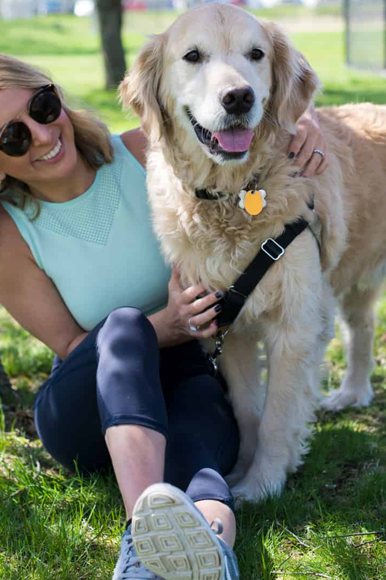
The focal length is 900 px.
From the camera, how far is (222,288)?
307 centimetres

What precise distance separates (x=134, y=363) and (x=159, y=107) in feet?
3.26

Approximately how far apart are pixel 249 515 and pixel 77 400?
2.11 ft

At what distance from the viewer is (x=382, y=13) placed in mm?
15920

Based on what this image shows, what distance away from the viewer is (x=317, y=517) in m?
2.86

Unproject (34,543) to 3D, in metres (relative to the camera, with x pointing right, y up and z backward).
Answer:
(-0.46, -0.73, -2.68)

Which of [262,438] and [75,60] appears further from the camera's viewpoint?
[75,60]

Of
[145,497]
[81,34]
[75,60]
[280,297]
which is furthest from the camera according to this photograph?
[81,34]

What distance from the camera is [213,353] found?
3.21 metres

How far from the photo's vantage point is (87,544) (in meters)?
2.70

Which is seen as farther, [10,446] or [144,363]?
[10,446]

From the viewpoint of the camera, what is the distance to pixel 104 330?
8.90ft

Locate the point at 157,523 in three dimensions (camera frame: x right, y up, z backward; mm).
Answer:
(-80, -517, -2057)

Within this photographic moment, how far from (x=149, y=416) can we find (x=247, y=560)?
50 centimetres

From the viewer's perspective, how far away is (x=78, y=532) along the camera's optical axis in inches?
107

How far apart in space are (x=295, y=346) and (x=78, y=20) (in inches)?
1640

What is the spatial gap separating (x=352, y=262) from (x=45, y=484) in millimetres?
1456

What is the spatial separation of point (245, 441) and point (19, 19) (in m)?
39.4

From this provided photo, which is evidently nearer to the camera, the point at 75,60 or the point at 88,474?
the point at 88,474

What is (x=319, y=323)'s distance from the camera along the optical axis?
3.14 metres

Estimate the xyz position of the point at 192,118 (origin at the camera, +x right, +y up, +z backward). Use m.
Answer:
(0.00, 0.56, -2.95)

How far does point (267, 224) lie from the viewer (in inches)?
120

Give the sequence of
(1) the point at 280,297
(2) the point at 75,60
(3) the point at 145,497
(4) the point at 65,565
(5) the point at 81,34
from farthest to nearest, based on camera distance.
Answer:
(5) the point at 81,34, (2) the point at 75,60, (1) the point at 280,297, (4) the point at 65,565, (3) the point at 145,497
